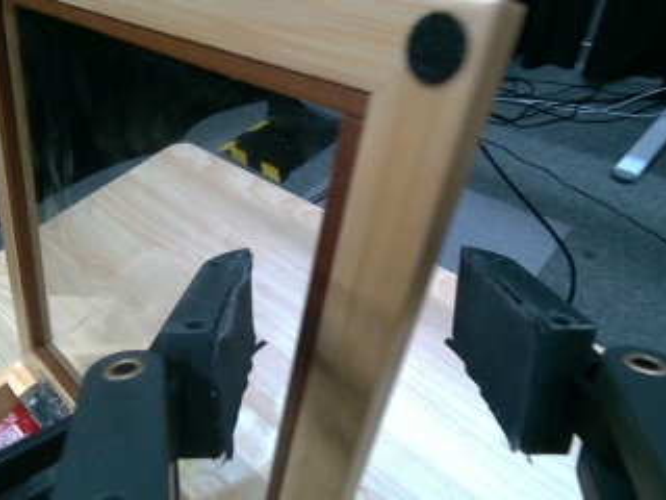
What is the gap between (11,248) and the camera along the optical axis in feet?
0.76

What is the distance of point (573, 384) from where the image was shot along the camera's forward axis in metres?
0.07

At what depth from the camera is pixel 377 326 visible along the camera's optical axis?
0.325ft

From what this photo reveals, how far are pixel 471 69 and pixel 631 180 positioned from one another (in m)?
1.59

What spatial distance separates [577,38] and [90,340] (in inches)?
82.70

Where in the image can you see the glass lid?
[396, 209]

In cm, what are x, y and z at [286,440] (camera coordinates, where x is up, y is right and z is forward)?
(-5.3, -1.3, 12.6)

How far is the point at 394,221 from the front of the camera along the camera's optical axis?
9.1 centimetres

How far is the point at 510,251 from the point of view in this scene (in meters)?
1.25

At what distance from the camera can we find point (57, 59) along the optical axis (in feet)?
0.56

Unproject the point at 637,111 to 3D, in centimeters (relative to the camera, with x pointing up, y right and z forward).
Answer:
(49.1, 107.9, 163.4)

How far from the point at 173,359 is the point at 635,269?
136.6 centimetres

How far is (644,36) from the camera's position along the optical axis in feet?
5.38

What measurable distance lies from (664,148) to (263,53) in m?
1.79

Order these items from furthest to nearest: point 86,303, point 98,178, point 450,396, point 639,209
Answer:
point 639,209, point 450,396, point 86,303, point 98,178

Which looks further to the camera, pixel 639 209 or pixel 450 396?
pixel 639 209

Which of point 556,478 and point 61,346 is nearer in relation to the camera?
point 61,346

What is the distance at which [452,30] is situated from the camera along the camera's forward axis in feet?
0.25
